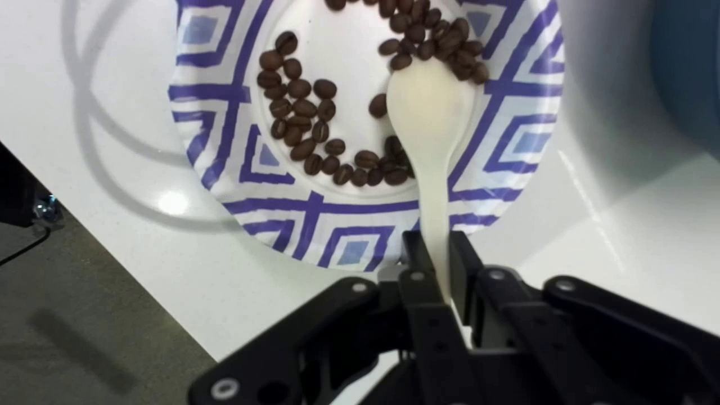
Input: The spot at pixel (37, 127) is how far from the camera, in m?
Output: 0.179 meters
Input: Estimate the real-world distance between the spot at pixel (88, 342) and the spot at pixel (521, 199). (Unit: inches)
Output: 53.3 inches
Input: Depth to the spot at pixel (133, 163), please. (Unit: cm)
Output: 18.8 centimeters
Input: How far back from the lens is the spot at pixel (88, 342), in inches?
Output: 46.5 inches
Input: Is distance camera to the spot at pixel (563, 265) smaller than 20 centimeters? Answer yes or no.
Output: No
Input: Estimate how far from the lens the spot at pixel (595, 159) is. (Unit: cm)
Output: 22.1 centimeters
